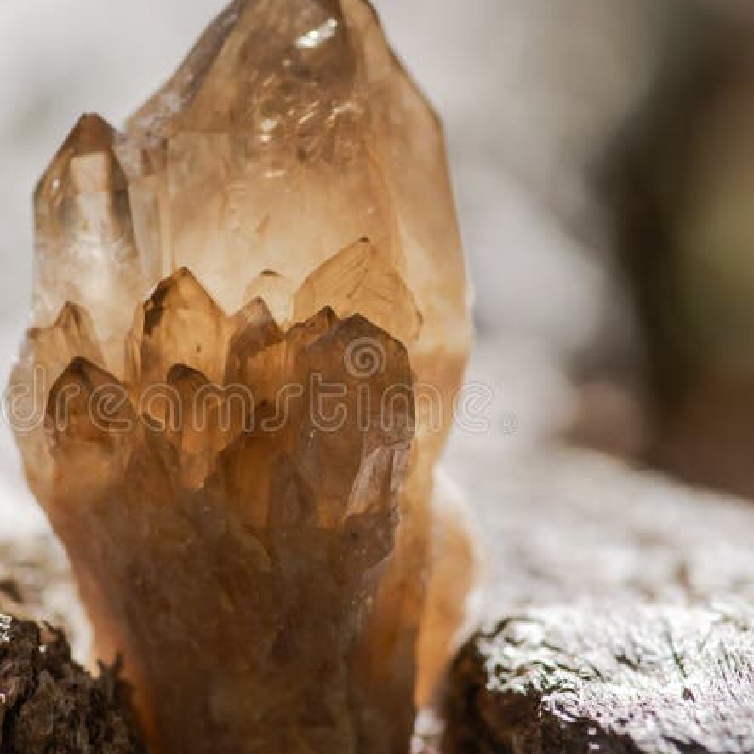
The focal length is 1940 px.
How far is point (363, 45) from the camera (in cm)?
14.6
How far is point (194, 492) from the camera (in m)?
0.138
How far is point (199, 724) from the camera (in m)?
0.143
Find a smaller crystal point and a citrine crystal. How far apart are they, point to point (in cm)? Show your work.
Smaller crystal point: pixel (87, 230), depth ≈ 14.2 cm
Citrine crystal: pixel (261, 395), depth ≈ 13.7 cm
Difference in the image plane ≈ 1.8 cm
Depth difference = 14.2 - 13.7 = 0.5 cm
Straight-line distance = sqrt(difference in the image plane^2 + depth difference^2) = sqrt(1.8^2 + 0.5^2) = 1.9 cm
